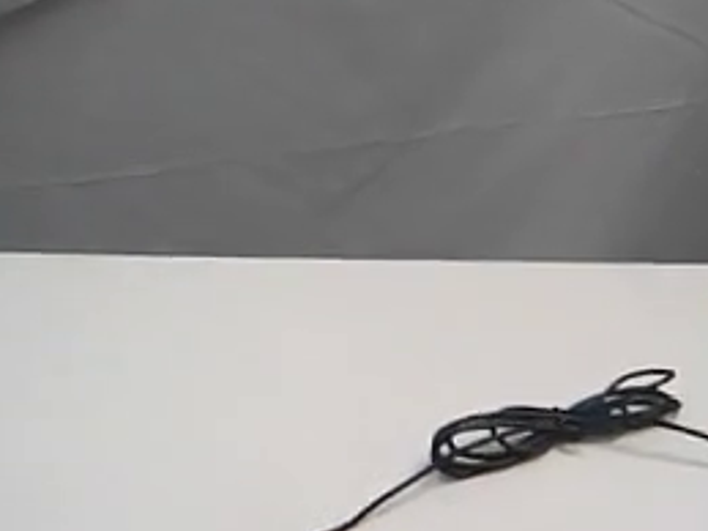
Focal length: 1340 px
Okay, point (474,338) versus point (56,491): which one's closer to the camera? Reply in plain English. Point (56,491) is closest.
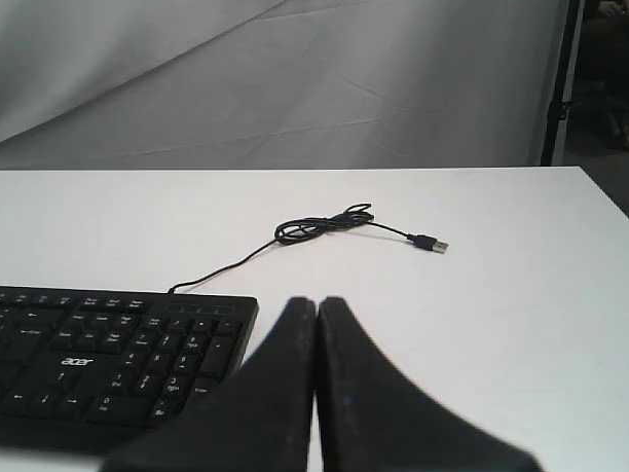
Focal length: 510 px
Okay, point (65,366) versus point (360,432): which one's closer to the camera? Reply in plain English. Point (360,432) is closest.
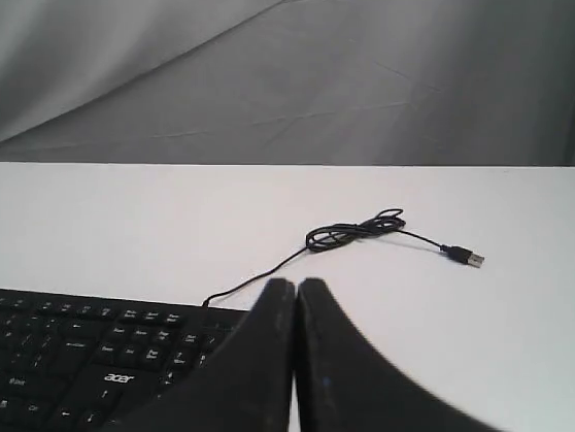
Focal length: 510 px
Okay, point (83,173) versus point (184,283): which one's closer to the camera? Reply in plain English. Point (184,283) is closest.
